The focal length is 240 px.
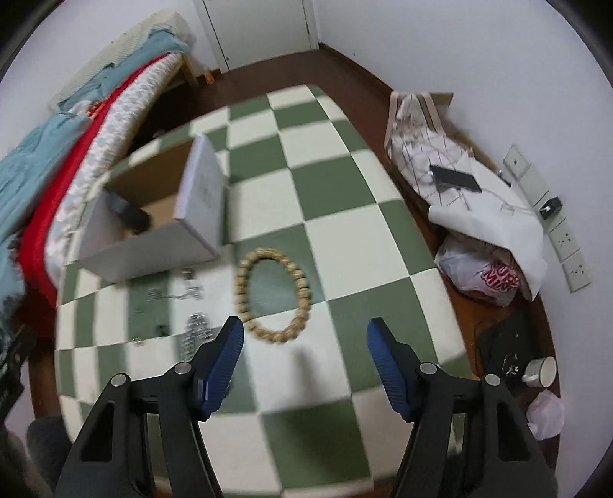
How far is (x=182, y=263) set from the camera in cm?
22.0

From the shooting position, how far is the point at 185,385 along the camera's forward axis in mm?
61

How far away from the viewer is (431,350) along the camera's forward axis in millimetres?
162

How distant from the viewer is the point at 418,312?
0.579ft

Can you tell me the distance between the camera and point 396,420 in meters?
0.144

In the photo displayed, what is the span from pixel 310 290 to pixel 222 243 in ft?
0.343

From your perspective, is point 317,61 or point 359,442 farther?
point 317,61

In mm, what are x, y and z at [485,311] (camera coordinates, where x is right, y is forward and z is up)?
(539, 540, -152)

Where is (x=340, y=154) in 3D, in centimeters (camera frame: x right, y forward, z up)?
(4.2, 26.0, 12.7)

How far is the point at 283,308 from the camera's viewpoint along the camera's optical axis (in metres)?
0.195

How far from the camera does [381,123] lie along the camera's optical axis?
950 mm

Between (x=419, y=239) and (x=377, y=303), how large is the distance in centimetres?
7.5

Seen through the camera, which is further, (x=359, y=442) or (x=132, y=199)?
(x=132, y=199)

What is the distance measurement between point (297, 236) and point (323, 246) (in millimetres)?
27

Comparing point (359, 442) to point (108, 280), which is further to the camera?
point (108, 280)

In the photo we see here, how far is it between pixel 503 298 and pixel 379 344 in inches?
25.01

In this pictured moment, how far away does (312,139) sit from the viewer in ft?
0.913

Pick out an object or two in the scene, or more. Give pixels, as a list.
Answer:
- bracelet (274, 294)
